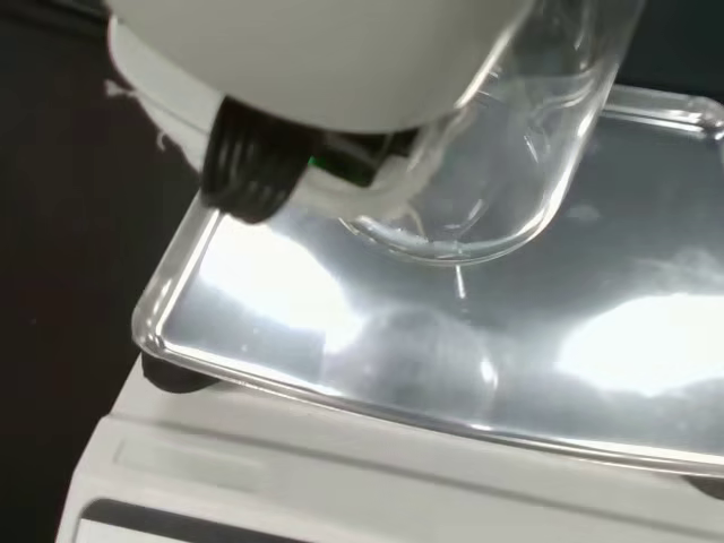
lens-to-spot at pixel 579,436 distance:
18.8 centimetres
distance camera to the spot at pixel 553,479:
19.0 centimetres
the spot at pixel 535,436 depth estimate:
18.8 centimetres
distance between the spot at pixel 352,477 and the spot at pixel 537,511:
5.0 centimetres
the spot at pixel 537,511 range from camera:
18.3 centimetres
lens-to-spot at pixel 352,477 distance:
18.8 centimetres
